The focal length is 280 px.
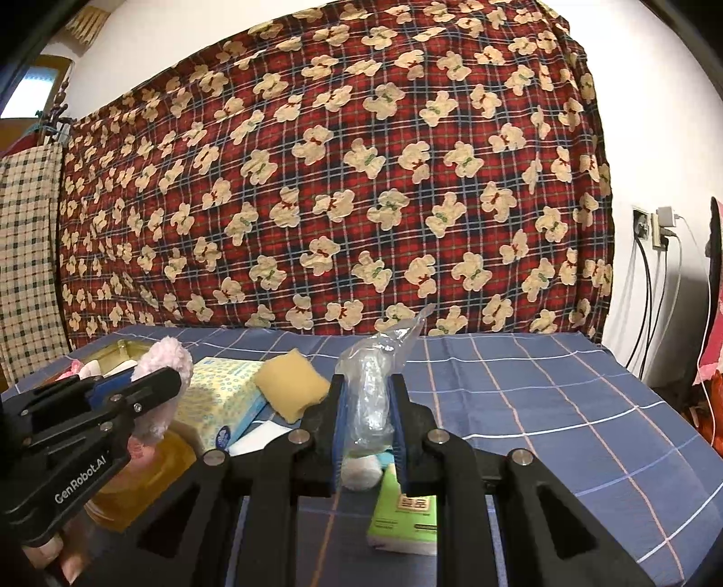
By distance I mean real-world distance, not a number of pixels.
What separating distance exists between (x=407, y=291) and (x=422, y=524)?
414 mm

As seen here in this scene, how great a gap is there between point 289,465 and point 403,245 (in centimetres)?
45.6

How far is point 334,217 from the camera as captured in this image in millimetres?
467

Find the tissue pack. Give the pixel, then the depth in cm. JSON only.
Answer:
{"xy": [226, 398], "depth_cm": 22.5}

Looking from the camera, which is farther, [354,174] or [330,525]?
[354,174]

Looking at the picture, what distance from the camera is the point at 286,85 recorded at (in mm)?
407

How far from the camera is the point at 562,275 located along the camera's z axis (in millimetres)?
454

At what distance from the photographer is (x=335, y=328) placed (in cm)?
54.0

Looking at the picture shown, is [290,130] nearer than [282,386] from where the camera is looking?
No

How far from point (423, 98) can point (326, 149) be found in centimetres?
20.9

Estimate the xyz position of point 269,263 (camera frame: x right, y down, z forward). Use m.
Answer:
(-0.178, -0.090, 0.498)

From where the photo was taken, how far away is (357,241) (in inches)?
18.83

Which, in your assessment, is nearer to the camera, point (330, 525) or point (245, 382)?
point (330, 525)

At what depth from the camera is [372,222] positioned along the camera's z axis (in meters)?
0.467

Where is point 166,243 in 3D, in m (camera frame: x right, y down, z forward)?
(-0.443, -0.152, 0.493)

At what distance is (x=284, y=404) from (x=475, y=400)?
8.41 inches

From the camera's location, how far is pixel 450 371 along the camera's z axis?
14.74 inches

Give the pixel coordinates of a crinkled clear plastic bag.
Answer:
[375, 384]

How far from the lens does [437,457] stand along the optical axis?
71 mm
